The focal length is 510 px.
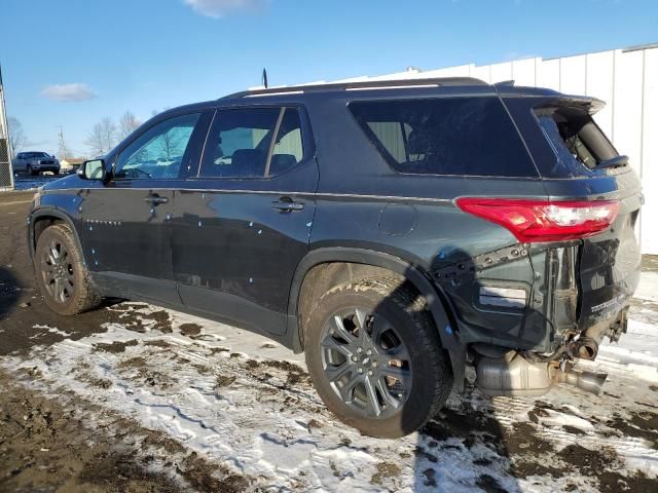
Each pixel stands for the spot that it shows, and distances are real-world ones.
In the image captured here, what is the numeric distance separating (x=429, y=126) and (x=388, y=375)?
134 cm

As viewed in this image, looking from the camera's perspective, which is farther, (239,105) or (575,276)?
(239,105)

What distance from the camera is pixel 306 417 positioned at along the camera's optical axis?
10.1 feet

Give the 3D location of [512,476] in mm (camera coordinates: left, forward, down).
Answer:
(-900, 2510, 1127)

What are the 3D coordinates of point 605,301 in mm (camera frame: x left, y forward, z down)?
(-1351, 2504, 269)

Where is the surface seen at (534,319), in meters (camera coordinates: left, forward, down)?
(-0.93, 2.32, 0.33)

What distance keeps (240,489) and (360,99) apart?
2172 mm

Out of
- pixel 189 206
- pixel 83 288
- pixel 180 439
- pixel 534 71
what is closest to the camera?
pixel 180 439

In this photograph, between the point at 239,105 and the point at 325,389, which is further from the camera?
the point at 239,105

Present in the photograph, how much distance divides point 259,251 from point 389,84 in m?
1.27

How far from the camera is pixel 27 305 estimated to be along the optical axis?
532cm

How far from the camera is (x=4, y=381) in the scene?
3.55m

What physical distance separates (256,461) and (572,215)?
1947mm

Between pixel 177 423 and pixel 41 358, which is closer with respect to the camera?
pixel 177 423

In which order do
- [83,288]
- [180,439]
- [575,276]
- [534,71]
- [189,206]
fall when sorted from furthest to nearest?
[534,71] > [83,288] > [189,206] > [180,439] > [575,276]

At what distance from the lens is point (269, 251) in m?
3.14

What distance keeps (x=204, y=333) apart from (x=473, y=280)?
280 centimetres

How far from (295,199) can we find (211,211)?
0.73 metres

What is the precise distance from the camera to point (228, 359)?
12.8 ft

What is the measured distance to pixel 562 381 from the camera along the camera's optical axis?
8.80 ft

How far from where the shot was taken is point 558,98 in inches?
100

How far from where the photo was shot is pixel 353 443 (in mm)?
2812

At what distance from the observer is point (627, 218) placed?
275 cm
